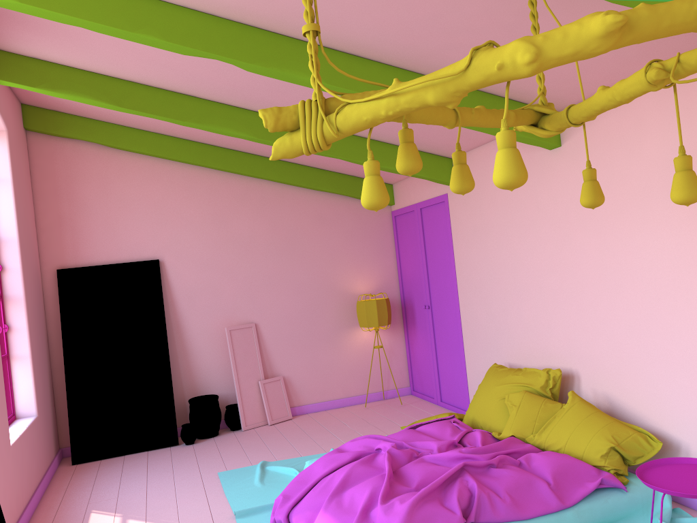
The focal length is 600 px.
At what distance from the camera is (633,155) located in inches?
167

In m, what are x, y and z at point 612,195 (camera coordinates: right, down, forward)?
(1.95, -0.54, 4.45)

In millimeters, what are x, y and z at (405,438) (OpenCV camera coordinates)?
(469, 1406, 4983)

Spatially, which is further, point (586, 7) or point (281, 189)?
point (281, 189)

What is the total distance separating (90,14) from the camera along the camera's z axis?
3852 millimetres

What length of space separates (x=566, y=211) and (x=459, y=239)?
1844 millimetres

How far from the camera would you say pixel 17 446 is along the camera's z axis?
5.09 metres

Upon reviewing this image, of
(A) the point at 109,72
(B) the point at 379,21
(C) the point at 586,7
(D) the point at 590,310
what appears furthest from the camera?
(A) the point at 109,72

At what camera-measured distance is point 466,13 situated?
362 cm

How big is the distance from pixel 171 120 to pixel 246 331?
2949mm

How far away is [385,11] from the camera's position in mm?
3725

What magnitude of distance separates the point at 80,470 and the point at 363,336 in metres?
3.76

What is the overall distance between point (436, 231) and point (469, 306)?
110 centimetres

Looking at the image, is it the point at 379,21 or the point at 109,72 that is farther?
the point at 109,72

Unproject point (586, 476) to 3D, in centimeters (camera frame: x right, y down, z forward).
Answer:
(160, 140, 406)

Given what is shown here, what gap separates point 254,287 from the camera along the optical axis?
25.6ft

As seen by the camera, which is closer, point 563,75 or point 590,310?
point 563,75

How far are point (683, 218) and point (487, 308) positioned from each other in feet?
8.58

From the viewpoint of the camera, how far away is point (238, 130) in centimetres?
595

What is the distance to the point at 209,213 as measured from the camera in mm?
7670

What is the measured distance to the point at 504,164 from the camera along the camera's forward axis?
1.76 m

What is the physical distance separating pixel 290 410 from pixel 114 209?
337cm

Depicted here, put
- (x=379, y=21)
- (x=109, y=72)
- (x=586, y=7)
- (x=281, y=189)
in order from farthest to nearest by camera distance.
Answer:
(x=281, y=189)
(x=109, y=72)
(x=379, y=21)
(x=586, y=7)
